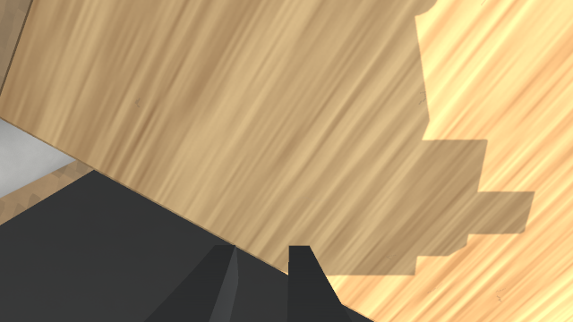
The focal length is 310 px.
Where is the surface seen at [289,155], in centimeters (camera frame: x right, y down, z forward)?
(0.1, -0.2, 9.5)

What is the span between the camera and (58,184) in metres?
0.910

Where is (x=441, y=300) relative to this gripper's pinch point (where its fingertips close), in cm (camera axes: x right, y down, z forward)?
(6.4, 1.6, 0.9)

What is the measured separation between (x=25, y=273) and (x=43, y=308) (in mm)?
20

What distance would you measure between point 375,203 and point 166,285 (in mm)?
139

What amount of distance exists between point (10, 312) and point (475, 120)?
0.186 m

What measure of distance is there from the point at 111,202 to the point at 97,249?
0.145ft

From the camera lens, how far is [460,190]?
0.098 m

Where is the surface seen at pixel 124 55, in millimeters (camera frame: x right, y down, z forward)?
(-45, -29, 86)

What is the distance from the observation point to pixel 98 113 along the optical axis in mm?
91

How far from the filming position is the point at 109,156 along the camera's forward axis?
95 millimetres

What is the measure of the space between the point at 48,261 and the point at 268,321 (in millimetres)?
127

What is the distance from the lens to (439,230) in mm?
103

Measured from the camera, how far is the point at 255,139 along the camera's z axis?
0.093 m

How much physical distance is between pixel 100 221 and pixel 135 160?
122 millimetres

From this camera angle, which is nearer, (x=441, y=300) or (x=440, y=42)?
(x=440, y=42)

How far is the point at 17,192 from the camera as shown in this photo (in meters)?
0.919

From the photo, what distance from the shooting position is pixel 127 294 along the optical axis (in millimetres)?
161

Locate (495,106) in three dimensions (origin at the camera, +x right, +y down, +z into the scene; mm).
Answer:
(60, -16, 90)

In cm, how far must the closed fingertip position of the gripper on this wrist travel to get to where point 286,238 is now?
1.1

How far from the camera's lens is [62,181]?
90.6cm

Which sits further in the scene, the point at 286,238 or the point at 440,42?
the point at 286,238
